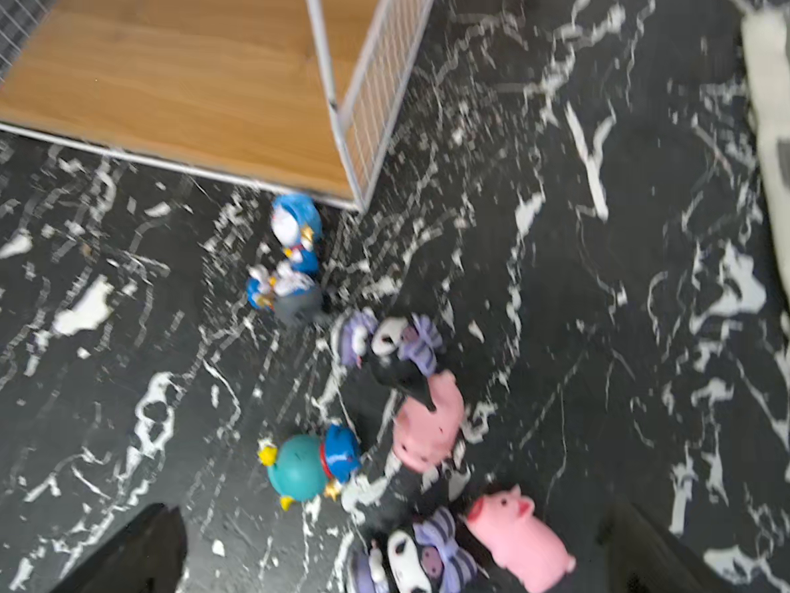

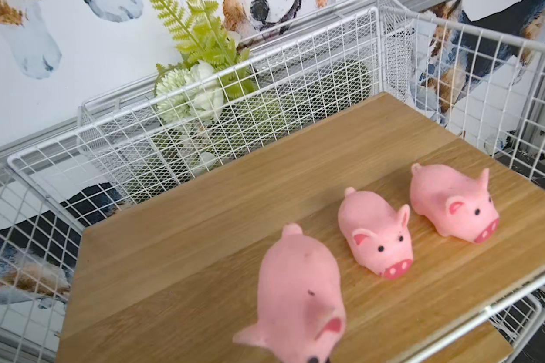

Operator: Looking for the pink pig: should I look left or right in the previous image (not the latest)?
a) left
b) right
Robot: b
